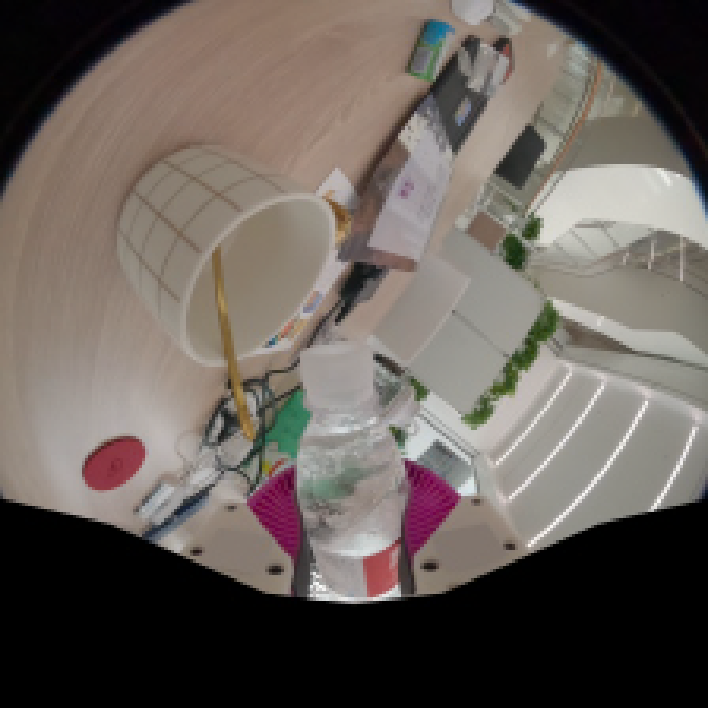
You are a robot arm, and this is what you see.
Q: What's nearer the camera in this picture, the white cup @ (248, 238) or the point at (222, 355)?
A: the point at (222, 355)
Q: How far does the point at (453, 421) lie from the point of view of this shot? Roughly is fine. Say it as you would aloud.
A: six thousand two hundred twelve millimetres
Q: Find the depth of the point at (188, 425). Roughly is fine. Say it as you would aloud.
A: two hundred seventy millimetres
